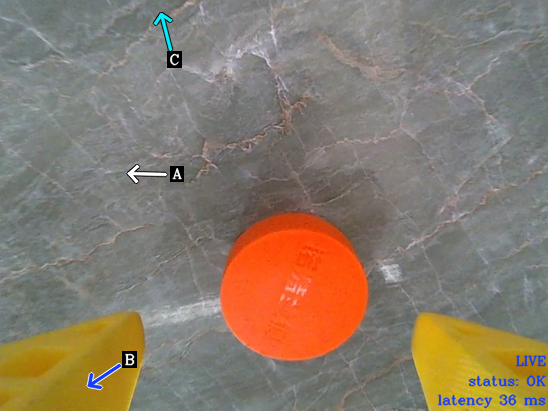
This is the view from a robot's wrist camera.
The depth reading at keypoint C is 4.1 inches.
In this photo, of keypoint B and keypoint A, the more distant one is keypoint A.
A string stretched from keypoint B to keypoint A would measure 2.8 inches.
